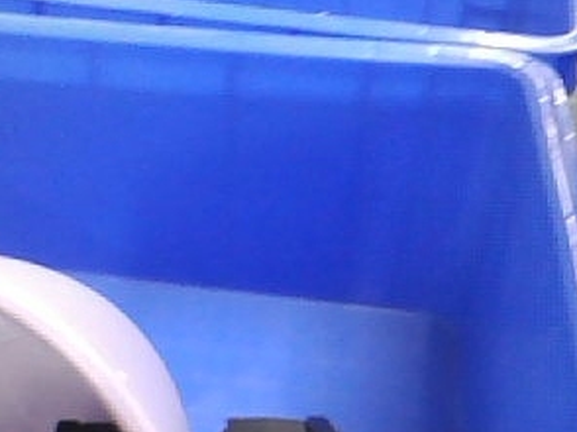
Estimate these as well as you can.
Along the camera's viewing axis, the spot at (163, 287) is 54.2 cm out.
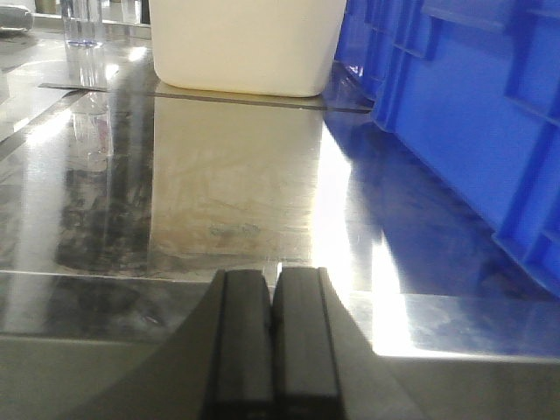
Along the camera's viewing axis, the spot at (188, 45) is 50.2 cm out.
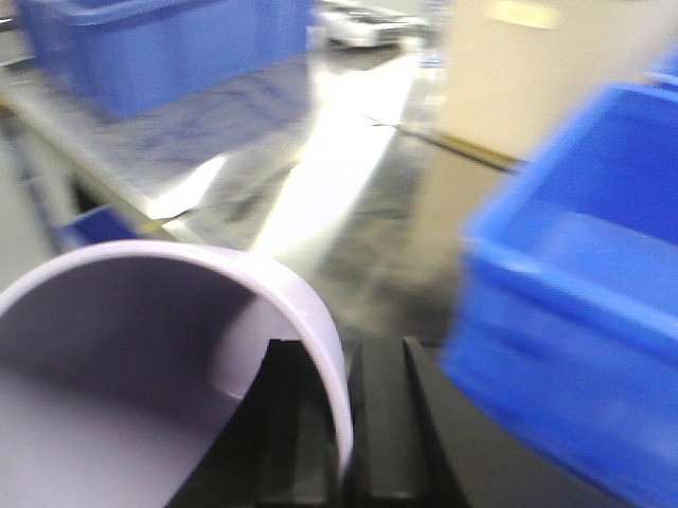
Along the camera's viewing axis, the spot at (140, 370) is 15.6 cm out.
